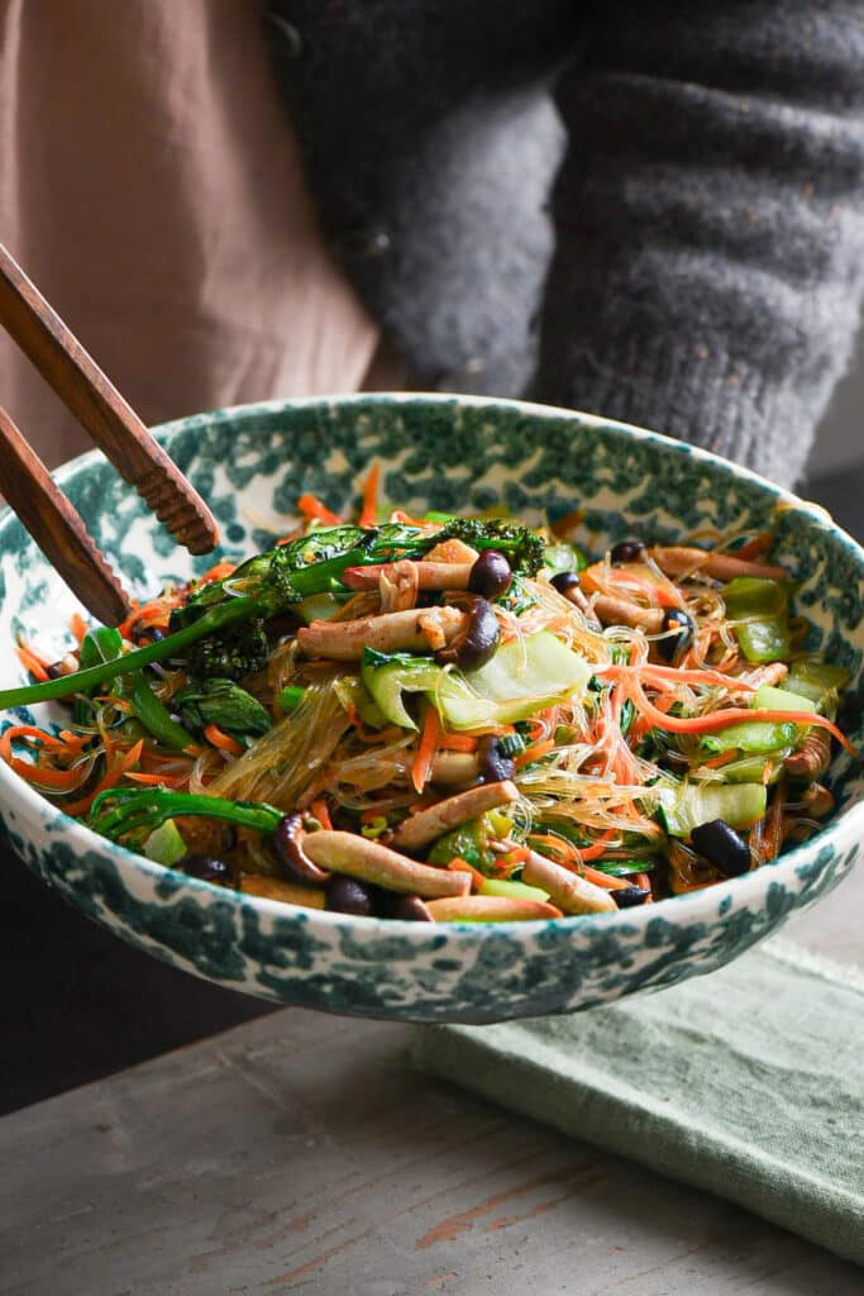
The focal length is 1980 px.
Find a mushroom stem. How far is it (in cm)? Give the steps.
Pixel: (381, 865)
Opposite edges: (304, 842), (468, 891)
Apparent size = √((468 - 304)² + (891 - 842)²) = 171 px
Physical size ≈ 4.7 cm
Depth = focal length · physical size / apparent size = 1980 · 4.7 / 171 = 54.4 cm
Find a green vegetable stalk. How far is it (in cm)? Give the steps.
Pixel: (167, 806)
Opposite edges: (92, 811), (281, 811)
Apparent size = 281 - 92 = 189 px
Physical size ≈ 5.4 cm
Depth = focal length · physical size / apparent size = 1980 · 5.4 / 189 = 56.6 cm
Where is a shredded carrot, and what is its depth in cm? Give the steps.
Pixel: (425, 749)
Opposite edges: (418, 791), (433, 706)
Apparent size = √((433 - 418)² + (791 - 706)²) = 86 px
Physical size ≈ 2.5 cm
Depth = focal length · physical size / apparent size = 1980 · 2.5 / 86 = 57.6 cm
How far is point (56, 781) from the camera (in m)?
0.600
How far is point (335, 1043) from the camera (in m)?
0.657
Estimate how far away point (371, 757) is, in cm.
57.9
